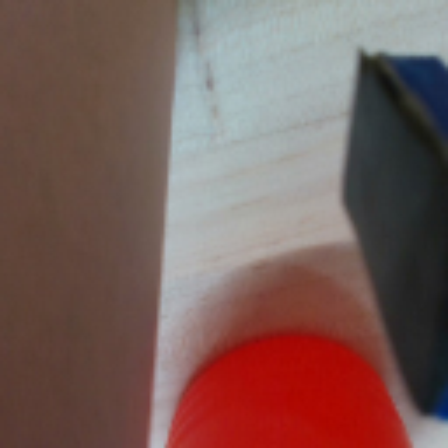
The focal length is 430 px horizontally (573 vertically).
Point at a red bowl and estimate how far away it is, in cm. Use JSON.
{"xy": [281, 400], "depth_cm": 13.6}
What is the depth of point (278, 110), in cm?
11.4
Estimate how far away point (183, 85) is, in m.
0.109
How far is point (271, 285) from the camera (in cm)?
14.3
